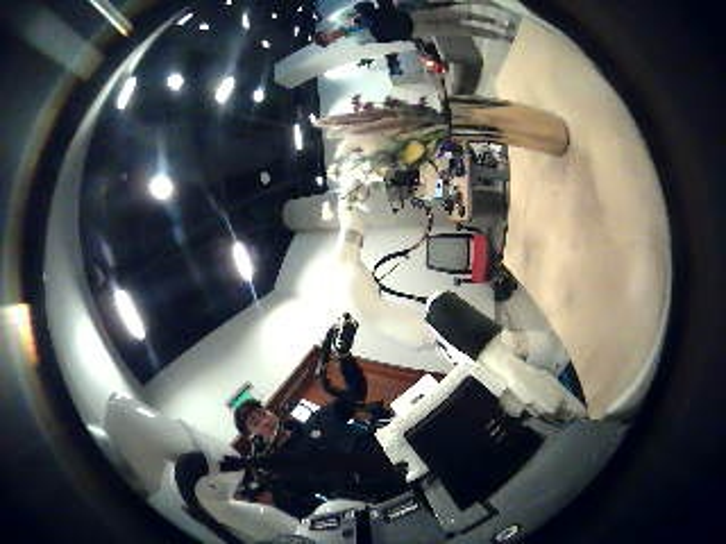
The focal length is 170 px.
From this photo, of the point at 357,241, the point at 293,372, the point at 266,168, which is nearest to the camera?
the point at 357,241

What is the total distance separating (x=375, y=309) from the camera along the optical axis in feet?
1.39

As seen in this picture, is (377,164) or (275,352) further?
(275,352)

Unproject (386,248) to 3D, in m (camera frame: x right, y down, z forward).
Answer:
(0.443, -0.298, 2.618)

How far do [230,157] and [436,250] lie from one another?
10.837ft

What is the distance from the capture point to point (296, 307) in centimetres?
235.5

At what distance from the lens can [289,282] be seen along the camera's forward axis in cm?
276.2

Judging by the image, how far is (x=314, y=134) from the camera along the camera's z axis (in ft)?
11.78

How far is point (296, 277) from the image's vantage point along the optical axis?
278.0 cm

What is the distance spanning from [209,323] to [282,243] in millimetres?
2080

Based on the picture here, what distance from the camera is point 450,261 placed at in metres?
1.84

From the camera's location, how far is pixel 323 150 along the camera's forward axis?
12.645 ft

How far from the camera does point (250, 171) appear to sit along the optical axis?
2.44 m

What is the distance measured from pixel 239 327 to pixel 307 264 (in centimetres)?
148.3

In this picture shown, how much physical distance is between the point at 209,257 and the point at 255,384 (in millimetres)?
1923

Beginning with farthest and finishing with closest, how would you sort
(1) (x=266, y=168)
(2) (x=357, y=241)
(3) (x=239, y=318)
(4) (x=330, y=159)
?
(4) (x=330, y=159) > (1) (x=266, y=168) > (3) (x=239, y=318) > (2) (x=357, y=241)

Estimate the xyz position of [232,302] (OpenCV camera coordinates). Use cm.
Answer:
(-208.8, 58.4, 244.8)

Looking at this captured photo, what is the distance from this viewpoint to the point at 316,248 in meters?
3.01

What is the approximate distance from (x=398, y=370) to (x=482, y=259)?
4.478ft

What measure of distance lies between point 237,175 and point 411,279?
3130 mm

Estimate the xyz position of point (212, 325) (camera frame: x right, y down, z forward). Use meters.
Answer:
(-2.247, 0.891, 2.067)

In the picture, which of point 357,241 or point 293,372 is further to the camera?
point 293,372

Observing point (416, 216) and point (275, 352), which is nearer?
point (275, 352)
